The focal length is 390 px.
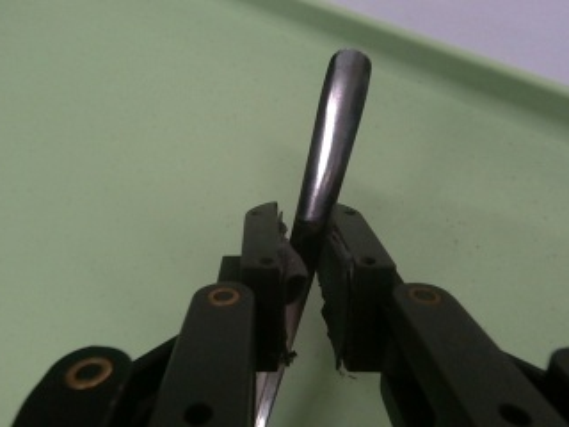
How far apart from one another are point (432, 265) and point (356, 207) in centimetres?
3.0

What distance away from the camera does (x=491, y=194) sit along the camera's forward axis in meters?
0.121

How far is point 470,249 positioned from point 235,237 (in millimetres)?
79

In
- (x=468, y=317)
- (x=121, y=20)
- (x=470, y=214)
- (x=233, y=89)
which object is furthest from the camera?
(x=121, y=20)

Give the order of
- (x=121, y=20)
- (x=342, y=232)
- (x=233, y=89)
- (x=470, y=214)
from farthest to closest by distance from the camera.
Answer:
(x=121, y=20) > (x=233, y=89) > (x=470, y=214) > (x=342, y=232)

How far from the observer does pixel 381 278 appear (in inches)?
2.97

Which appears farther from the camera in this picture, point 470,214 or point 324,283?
point 470,214

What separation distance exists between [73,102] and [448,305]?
0.189 m

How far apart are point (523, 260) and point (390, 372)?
0.220ft

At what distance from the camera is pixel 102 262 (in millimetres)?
160

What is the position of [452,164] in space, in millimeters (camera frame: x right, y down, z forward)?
(54, -16, 126)

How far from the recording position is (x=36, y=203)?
0.178 m

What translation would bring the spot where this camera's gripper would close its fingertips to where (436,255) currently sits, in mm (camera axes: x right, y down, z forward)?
(44, 7, 10)

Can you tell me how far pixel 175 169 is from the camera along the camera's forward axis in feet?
0.520

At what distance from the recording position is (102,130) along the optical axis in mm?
175

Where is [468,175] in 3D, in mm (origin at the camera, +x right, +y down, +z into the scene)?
(58, -12, 124)

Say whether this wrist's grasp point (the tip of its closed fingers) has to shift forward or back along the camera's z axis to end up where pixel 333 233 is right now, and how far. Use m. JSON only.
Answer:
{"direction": "back", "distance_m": 0.022}

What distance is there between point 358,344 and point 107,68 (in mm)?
173

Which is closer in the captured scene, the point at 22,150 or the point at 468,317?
the point at 468,317

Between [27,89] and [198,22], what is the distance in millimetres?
102

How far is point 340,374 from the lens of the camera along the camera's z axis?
12.4cm

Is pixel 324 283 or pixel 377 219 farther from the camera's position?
pixel 377 219

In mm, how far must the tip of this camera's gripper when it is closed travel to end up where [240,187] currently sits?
44

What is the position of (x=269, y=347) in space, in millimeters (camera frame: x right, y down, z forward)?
(-3, 26, 75)

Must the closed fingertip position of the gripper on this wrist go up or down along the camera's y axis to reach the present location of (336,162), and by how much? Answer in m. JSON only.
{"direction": "up", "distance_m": 0.018}

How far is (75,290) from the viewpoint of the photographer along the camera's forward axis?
0.530 ft

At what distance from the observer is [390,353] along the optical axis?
7.3 cm
